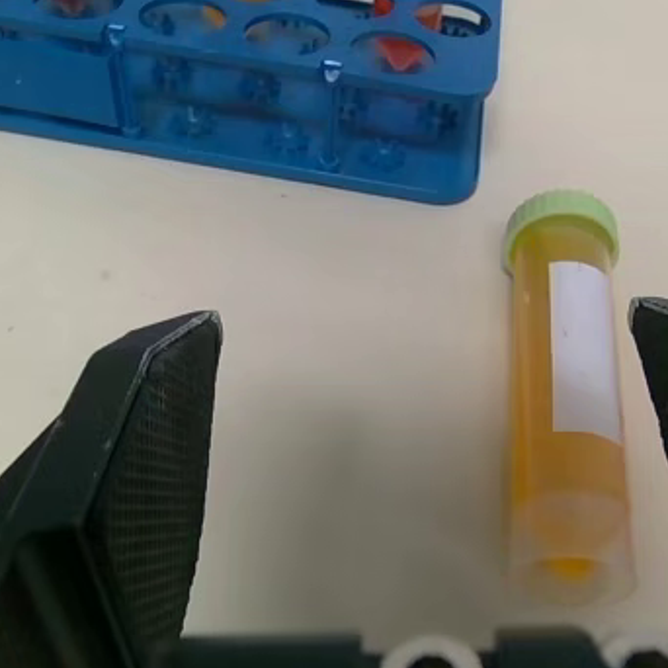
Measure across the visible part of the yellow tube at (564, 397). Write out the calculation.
True size ≈ 2.7 cm
Endpoints: (511, 400), (617, 395)
Size in the image = √((617 - 511)² + (400 - 395)²) = 106 px
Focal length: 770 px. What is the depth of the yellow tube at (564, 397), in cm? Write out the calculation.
Distance from the camera = focal length · true size / size in the image = 770 · 2.7 / 106 = 19.6 cm
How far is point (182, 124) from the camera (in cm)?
26.7
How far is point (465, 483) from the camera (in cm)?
19.9
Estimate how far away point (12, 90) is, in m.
0.256
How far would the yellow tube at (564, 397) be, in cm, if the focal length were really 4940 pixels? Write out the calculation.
Distance from the camera = focal length · true size / size in the image = 4940 · 2.7 / 106 = 125.8 cm
